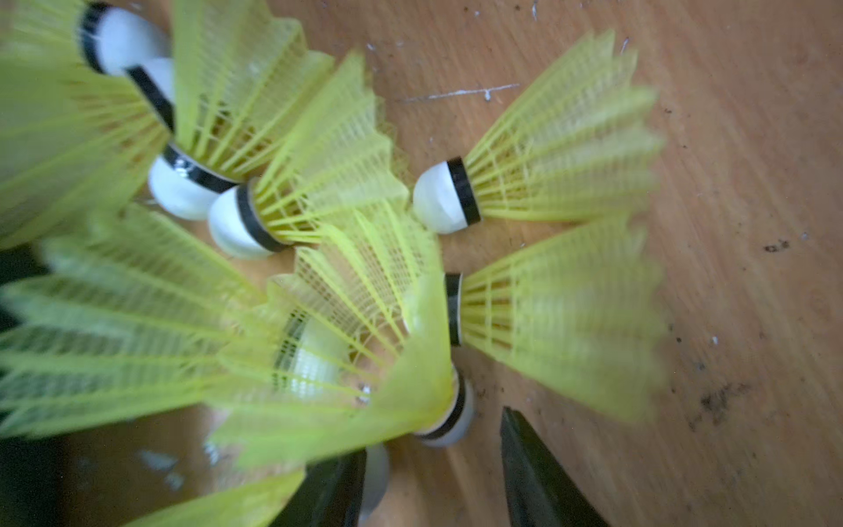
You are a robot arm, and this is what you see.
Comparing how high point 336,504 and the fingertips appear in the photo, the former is lower.
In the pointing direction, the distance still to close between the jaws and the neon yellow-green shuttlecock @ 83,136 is 2.2 inches.
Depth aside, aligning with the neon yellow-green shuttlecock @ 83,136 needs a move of 5.1 inches to the left and 3.1 inches up.
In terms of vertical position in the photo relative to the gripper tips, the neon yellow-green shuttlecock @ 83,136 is further up.
